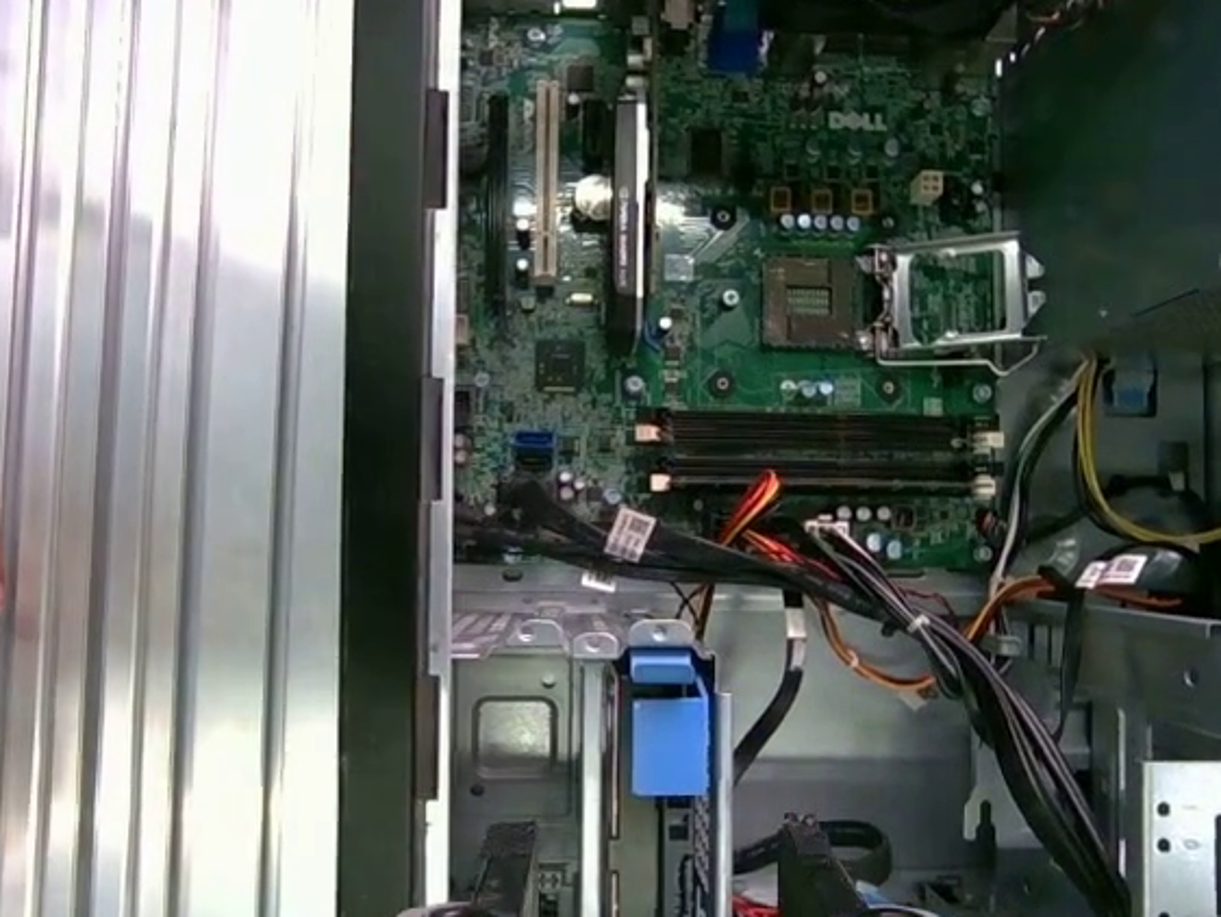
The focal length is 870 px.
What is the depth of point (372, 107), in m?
0.216
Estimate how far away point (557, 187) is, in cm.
36.8
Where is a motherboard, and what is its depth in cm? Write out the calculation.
Location: (681, 209)
Edges: (717, 519), (737, 56)
Apparent size = √((737 - 717)² + (519 - 56)²) = 463 px
Real size ≈ 20.5 cm
Depth = focal length × real size / apparent size = 870 × 20.5 / 463 = 38.5 cm
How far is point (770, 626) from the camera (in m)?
0.394
